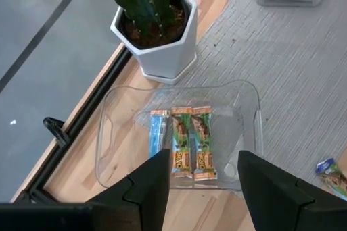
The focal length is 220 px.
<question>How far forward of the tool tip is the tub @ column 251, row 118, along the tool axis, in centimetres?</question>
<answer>~32.6 cm.</answer>
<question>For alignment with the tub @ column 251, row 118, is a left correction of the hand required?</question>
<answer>No.</answer>
